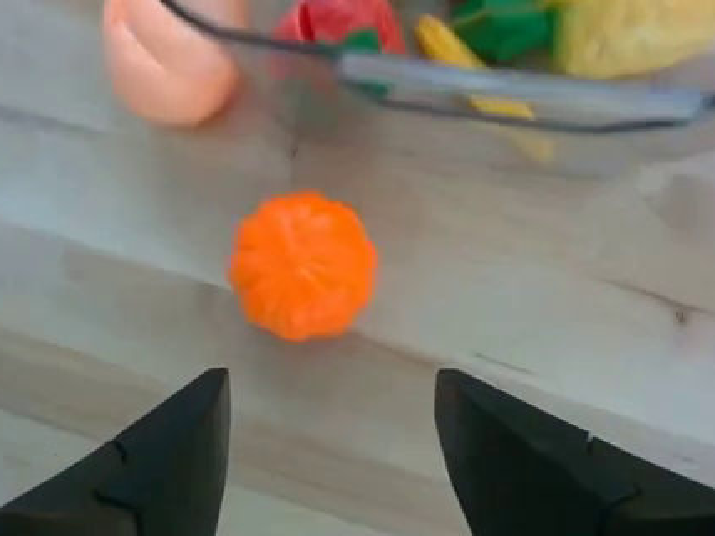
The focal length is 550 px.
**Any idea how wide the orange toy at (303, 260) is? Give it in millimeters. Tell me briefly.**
To grasp the orange toy at (303, 260), the gripper must open about 47 mm.

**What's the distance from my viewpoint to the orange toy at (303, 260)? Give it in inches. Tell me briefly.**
The distance from the camera to the orange toy at (303, 260) is 7.0 in.

